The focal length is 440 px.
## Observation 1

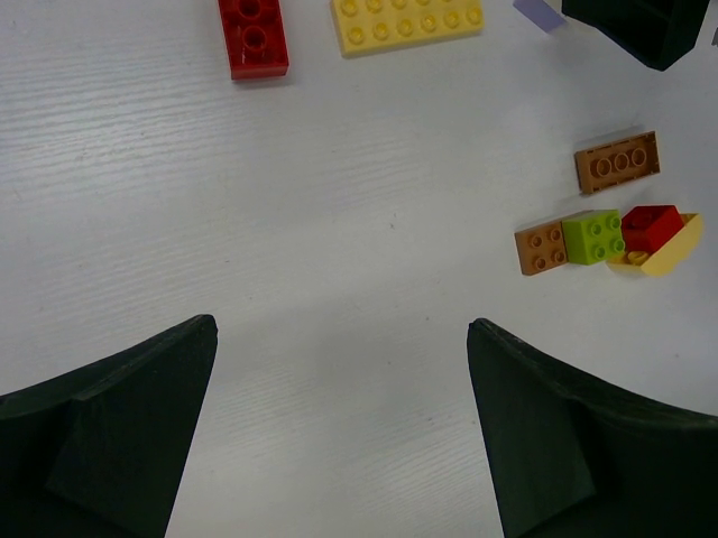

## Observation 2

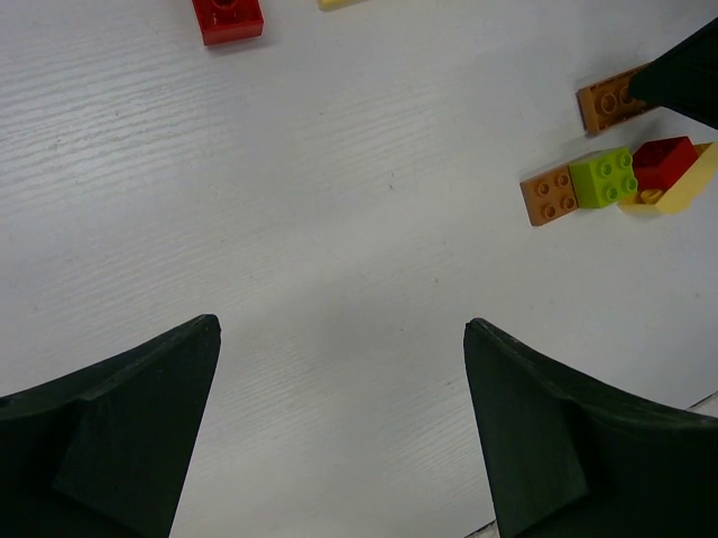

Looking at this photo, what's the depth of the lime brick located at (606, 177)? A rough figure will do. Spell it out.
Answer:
Two hundred seventy-three millimetres
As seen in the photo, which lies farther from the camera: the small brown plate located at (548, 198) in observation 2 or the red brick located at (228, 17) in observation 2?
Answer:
The small brown plate
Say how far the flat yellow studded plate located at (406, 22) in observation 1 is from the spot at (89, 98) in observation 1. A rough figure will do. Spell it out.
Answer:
One hundred eighty-six millimetres
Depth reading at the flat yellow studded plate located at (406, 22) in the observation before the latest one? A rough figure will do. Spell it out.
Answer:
Two hundred sixty-four millimetres
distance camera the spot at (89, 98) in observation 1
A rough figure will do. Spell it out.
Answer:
Two hundred thirty-two millimetres
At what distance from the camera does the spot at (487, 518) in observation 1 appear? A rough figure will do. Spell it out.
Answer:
Three hundred thirty-five millimetres
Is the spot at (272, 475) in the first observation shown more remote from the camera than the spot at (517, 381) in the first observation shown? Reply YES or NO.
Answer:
YES
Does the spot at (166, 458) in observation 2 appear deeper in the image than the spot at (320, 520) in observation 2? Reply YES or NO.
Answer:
NO
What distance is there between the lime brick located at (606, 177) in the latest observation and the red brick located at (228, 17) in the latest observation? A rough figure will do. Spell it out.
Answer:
Two hundred thirty-eight millimetres
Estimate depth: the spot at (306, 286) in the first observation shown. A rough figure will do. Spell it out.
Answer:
Two hundred seventy-five millimetres
